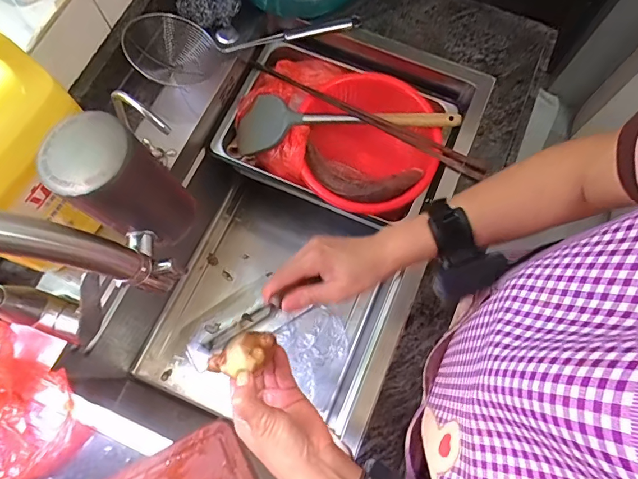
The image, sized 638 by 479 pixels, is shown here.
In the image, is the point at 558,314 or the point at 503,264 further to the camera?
the point at 503,264

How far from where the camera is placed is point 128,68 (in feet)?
2.072

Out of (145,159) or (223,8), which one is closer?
(145,159)

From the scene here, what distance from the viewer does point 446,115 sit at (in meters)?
0.664

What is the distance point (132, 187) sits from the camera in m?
0.301

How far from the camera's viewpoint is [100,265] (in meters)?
0.282

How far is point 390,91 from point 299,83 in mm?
143

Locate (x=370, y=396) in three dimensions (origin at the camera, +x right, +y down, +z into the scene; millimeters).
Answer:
(89, 267, 739)

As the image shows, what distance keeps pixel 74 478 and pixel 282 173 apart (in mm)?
473

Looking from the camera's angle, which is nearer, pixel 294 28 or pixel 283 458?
pixel 283 458

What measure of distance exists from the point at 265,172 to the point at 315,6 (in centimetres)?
26.6

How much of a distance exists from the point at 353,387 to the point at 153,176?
531mm

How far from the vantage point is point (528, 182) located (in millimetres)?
389

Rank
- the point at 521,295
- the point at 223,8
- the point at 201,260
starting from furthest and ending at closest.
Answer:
the point at 201,260 > the point at 223,8 > the point at 521,295

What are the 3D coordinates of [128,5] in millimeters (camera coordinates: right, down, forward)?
(-273, -336, 642)

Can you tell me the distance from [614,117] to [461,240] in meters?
1.305

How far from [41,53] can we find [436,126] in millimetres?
543

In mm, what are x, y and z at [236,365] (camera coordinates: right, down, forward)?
(-69, 106, 372)

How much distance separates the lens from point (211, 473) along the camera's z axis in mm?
487

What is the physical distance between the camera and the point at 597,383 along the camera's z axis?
175mm

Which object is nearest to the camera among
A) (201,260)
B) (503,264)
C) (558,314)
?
(558,314)

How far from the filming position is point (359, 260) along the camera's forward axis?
1.390 feet

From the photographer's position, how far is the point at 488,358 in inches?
10.80
